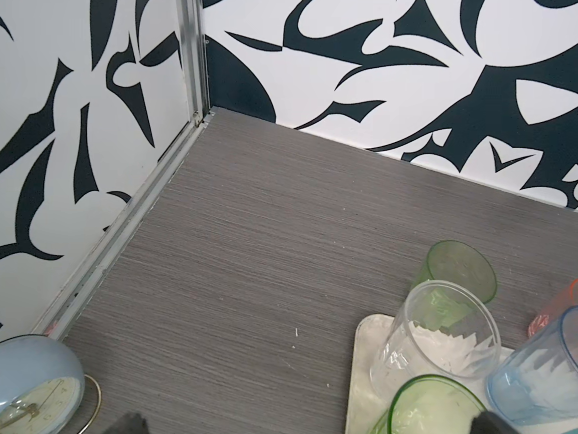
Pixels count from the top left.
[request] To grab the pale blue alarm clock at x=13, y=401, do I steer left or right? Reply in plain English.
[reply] To grasp the pale blue alarm clock at x=13, y=401, the jaws have to slide left.
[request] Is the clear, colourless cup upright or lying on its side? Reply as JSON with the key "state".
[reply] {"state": "upright"}
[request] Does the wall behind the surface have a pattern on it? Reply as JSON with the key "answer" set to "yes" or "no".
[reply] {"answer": "yes"}
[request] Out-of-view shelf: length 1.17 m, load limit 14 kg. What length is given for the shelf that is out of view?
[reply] 1.17 m
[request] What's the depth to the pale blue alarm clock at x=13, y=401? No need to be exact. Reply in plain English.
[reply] Looking through the camera, the pale blue alarm clock at x=13, y=401 is about 25 cm away.
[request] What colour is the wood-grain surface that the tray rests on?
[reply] The surface is greyish brown.
